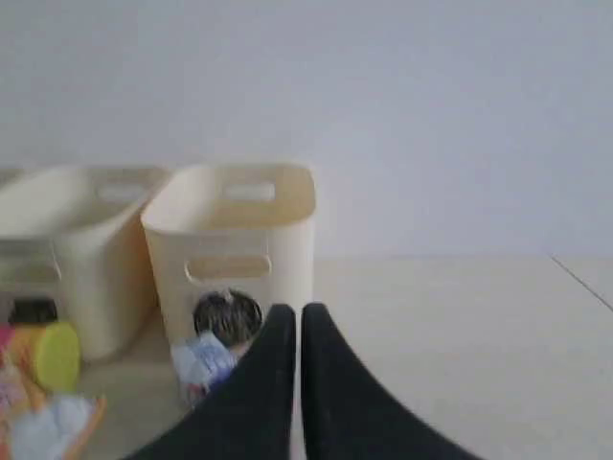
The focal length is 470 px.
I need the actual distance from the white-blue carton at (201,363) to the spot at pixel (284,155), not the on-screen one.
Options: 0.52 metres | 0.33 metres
0.33 metres
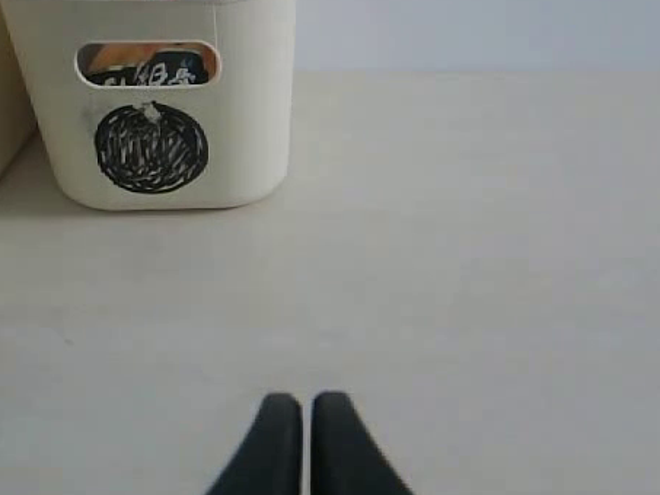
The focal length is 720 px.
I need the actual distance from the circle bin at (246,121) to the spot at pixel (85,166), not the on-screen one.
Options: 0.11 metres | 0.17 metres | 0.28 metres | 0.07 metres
0.11 metres
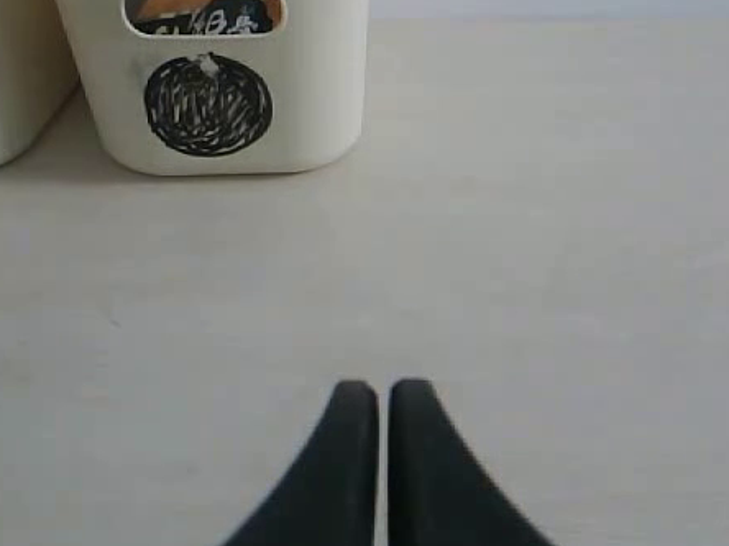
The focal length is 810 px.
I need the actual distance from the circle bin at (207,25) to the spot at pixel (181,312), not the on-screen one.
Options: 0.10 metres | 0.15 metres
0.15 metres
